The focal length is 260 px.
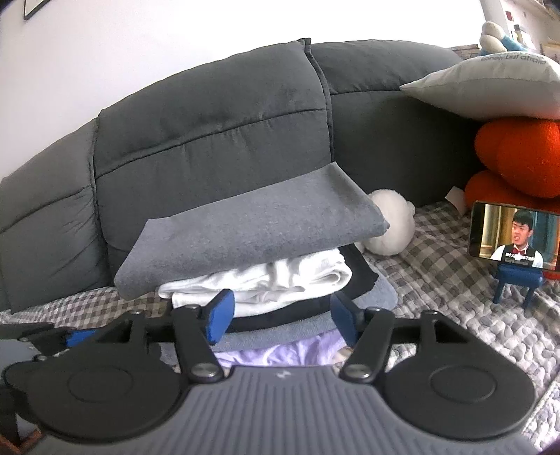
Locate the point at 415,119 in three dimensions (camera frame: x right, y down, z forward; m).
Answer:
(0.300, -0.251, 0.488)

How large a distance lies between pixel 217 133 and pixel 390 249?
399 millimetres

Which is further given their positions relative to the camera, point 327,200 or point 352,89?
point 352,89

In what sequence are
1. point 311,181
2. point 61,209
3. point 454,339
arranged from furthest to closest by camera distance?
point 61,209, point 311,181, point 454,339

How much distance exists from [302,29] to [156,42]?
1.432 feet

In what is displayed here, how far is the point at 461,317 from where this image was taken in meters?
0.267

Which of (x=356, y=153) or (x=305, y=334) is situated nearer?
(x=305, y=334)

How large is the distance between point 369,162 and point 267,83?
0.897ft

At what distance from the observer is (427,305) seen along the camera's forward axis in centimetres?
30.5

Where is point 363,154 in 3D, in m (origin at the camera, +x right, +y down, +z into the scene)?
(0.175, -0.166, 0.517)

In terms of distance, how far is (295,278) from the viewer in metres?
0.227

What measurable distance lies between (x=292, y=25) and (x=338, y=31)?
141mm

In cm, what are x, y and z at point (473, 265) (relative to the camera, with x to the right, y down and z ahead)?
(29.5, 5.0, 31.7)

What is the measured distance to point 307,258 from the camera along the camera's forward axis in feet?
0.770

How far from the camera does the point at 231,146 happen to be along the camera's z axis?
486 millimetres

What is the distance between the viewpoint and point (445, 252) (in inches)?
14.03

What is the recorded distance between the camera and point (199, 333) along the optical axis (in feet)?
0.240

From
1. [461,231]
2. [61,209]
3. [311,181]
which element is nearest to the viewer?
[311,181]

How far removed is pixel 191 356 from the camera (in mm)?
60

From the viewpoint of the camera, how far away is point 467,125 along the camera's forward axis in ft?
1.528

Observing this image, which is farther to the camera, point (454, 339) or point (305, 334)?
point (305, 334)

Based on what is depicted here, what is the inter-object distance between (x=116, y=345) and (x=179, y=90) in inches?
23.58

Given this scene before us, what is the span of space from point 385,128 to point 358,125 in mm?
62
